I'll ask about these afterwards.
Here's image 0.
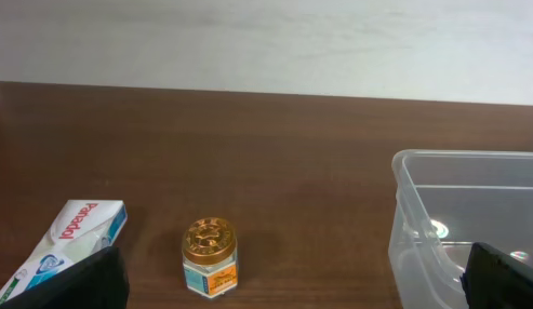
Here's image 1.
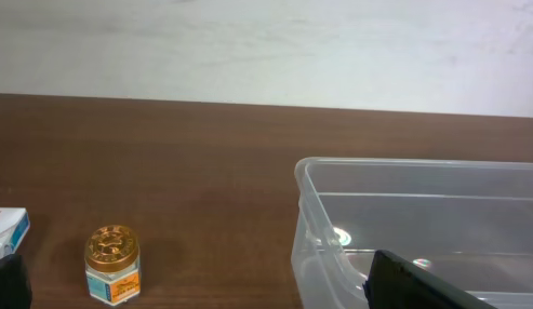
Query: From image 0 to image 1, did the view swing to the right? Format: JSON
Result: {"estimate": "yes"}
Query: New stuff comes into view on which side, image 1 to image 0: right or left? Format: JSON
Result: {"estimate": "left"}
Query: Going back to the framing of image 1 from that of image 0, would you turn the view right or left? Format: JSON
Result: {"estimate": "right"}
